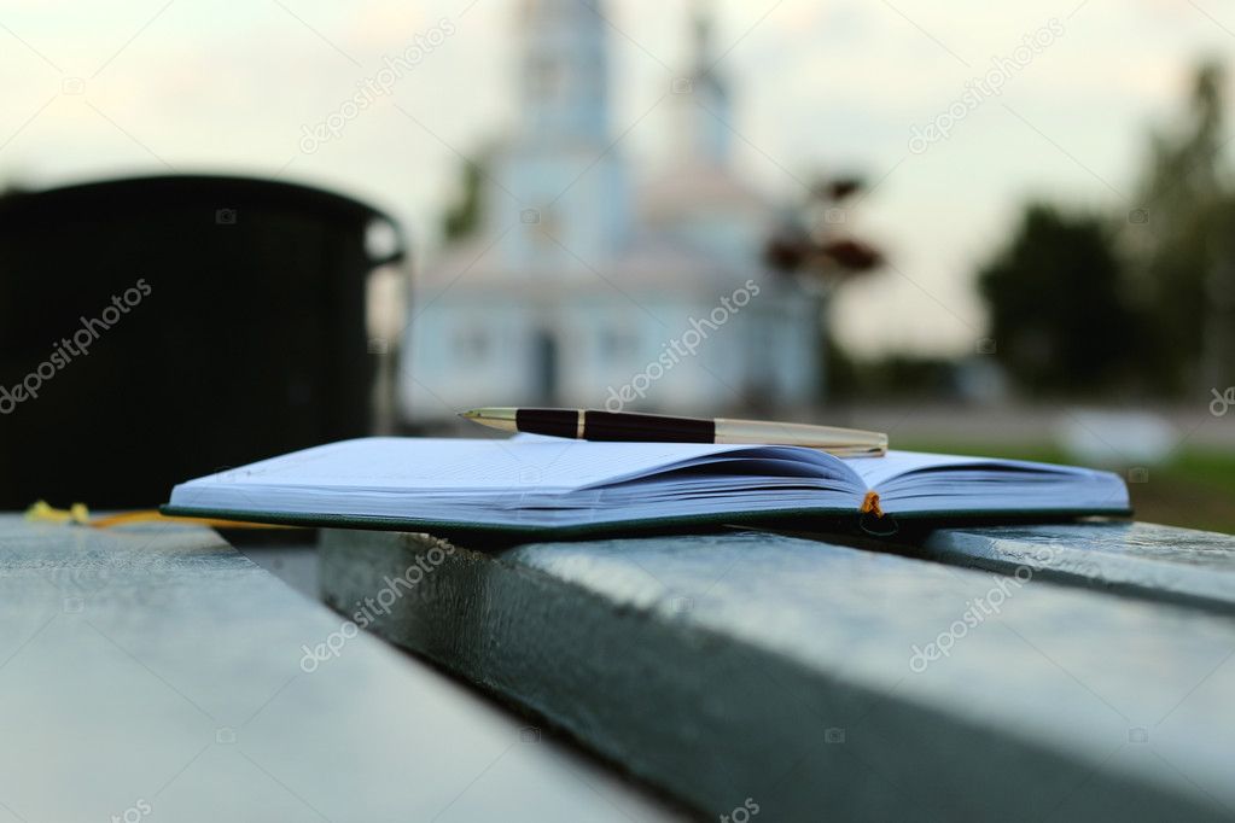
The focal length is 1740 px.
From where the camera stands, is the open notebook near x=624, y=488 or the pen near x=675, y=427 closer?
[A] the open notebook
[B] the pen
A
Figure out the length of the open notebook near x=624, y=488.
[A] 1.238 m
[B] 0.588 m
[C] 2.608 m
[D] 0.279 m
D
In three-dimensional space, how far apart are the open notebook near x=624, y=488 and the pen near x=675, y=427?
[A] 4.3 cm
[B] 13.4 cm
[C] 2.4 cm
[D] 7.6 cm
D
